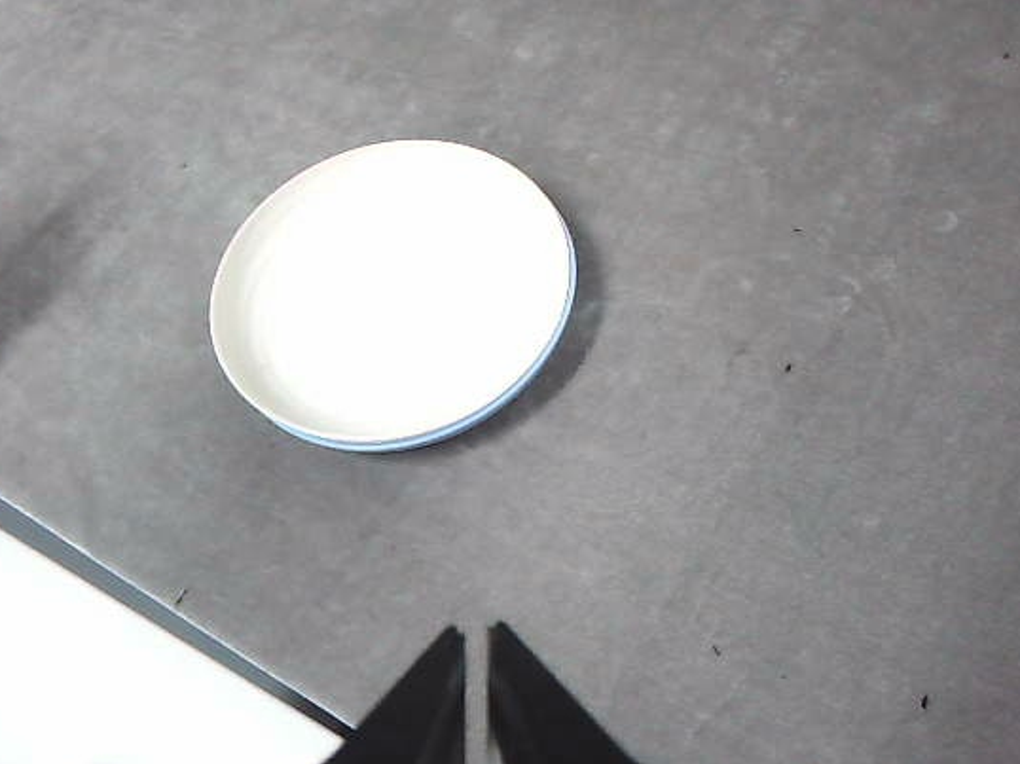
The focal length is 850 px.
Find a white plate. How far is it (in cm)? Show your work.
Pixel: (391, 289)
Edges: (228, 378), (559, 213)
Span in the image = √((559 - 228)² + (378 - 213)²) = 370 px
Real span ≈ 20.2 cm
Depth = focal length · real span / span in the image = 850 · 20.2 / 370 = 46.4 cm
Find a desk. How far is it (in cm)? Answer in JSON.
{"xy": [799, 374], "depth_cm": 42.3}
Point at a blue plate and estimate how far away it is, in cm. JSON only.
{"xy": [558, 336], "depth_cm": 43.8}
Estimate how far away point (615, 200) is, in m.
0.500
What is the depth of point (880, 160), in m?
0.470
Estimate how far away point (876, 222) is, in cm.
45.2
